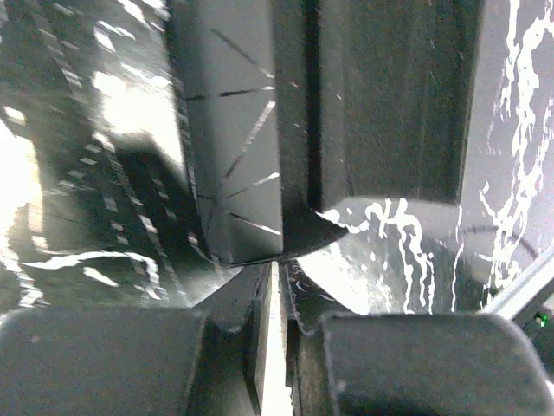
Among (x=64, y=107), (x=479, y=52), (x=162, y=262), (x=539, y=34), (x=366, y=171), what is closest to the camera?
(x=64, y=107)

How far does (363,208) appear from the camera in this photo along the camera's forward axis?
0.178 m

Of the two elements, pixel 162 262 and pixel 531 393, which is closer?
pixel 531 393

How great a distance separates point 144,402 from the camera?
28mm

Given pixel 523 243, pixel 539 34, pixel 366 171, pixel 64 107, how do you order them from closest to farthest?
1. pixel 64 107
2. pixel 366 171
3. pixel 539 34
4. pixel 523 243

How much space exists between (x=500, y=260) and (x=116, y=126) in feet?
1.011

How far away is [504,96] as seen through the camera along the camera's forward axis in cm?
21.7

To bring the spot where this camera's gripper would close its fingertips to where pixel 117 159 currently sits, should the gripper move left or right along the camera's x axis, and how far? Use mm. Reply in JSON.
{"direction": "left", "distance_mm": 51}

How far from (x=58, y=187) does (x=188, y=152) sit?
0.042 metres

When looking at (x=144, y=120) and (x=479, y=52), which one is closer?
(x=144, y=120)

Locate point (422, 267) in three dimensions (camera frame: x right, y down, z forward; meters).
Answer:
(0.097, 0.038, 0.225)

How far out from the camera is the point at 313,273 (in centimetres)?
17.3

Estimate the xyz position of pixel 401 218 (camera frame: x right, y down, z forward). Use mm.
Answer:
(72, 4, 197)

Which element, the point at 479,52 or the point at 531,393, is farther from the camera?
the point at 479,52

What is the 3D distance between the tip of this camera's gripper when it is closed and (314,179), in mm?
39

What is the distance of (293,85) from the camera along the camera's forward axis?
0.135 m

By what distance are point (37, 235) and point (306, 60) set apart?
115 mm

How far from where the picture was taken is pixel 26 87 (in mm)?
93

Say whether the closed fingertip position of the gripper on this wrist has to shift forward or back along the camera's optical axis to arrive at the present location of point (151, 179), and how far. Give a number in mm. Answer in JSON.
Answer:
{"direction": "back", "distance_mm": 31}

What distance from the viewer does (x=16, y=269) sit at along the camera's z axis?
0.342ft

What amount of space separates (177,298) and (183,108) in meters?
0.074

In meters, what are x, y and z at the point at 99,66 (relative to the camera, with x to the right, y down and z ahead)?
(-0.054, -0.043, 0.100)

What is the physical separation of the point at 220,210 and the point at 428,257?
6.46 inches

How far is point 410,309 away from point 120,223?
7.78 inches

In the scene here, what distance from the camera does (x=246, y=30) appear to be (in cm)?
10.4

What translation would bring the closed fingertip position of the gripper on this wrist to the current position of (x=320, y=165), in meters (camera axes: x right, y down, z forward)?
(0.021, -0.040, 0.005)

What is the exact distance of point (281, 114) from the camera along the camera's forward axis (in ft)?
0.448
